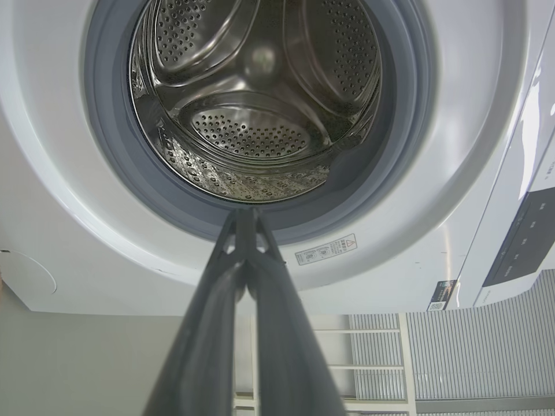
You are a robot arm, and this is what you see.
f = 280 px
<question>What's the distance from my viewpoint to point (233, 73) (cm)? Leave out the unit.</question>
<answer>62.5</answer>
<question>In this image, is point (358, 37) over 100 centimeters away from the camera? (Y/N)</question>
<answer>N</answer>
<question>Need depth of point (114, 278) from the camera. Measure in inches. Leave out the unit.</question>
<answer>16.1</answer>
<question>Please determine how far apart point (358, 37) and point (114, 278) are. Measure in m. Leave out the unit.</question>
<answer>0.610</answer>
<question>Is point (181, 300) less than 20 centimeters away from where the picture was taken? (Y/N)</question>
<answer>N</answer>
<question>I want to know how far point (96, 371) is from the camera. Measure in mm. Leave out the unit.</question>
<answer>679</answer>
